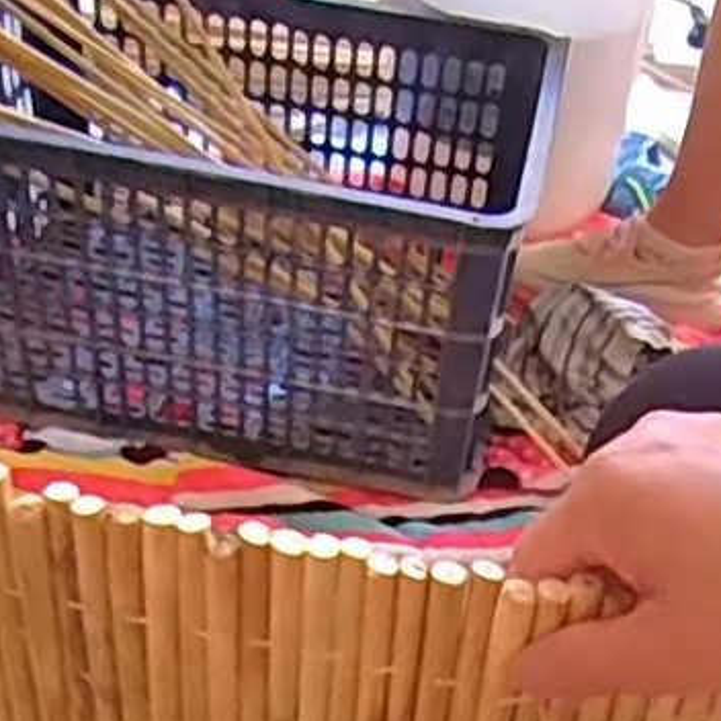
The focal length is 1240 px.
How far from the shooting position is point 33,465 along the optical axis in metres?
1.009

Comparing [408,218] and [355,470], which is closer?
[408,218]

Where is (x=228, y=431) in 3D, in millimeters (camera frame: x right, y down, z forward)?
(-112, 61, 1070)

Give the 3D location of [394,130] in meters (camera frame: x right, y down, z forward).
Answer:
(0.033, -0.217, 1.192)

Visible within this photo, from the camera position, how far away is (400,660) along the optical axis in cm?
36.2

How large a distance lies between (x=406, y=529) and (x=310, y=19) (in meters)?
0.455

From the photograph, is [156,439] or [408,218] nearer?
[408,218]

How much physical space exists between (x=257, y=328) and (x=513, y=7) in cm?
41.5

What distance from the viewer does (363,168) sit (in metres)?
1.228

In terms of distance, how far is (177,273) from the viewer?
98.5cm

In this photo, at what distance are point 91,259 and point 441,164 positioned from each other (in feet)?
1.234

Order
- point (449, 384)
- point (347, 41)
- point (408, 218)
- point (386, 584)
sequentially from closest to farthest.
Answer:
1. point (386, 584)
2. point (408, 218)
3. point (449, 384)
4. point (347, 41)

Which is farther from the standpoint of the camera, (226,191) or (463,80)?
(463,80)

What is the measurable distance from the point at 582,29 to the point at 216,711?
0.944m

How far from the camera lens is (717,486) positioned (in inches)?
11.97

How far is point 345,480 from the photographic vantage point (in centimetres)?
103.6

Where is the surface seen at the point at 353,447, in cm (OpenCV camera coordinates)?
(-0.6, 7.4, 105.0)

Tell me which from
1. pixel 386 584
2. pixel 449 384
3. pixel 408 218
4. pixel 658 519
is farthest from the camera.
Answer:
pixel 449 384

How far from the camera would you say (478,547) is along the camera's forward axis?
1008mm

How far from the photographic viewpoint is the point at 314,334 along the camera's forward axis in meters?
0.973

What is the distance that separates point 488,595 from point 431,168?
2.942 feet

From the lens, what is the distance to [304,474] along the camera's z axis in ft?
3.408

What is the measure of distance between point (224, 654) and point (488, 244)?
0.535 metres
